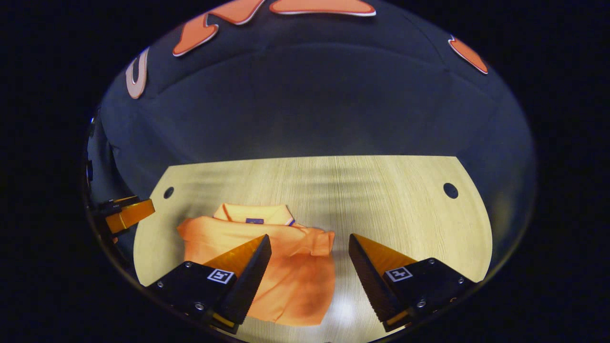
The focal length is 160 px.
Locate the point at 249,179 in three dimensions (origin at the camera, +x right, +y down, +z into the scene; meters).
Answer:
(-0.143, 0.013, 0.374)

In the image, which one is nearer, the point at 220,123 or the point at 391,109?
the point at 391,109

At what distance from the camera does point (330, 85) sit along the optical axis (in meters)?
0.214

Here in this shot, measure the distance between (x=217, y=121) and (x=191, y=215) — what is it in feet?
0.889

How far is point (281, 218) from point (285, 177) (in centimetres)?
12.5

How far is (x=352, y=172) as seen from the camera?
1.158 ft

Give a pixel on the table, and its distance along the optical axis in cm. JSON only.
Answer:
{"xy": [381, 191], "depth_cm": 30.2}

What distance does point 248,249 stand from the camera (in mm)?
112

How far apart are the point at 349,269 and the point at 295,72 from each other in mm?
367

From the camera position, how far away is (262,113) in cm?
27.8

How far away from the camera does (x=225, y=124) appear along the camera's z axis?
0.300m

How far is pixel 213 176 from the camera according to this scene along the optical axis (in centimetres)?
40.2

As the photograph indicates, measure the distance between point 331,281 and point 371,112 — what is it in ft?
1.143

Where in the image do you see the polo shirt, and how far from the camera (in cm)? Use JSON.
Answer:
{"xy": [286, 271], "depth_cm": 19.9}

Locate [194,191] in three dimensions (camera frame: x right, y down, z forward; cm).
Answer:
(-32.4, 5.4, 36.1)

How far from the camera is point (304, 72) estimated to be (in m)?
0.193

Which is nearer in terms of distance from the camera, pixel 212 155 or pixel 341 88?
pixel 341 88

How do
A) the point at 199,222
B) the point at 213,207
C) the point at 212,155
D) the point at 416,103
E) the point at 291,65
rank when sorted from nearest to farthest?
1. the point at 291,65
2. the point at 416,103
3. the point at 199,222
4. the point at 213,207
5. the point at 212,155

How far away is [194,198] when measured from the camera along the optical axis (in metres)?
0.341
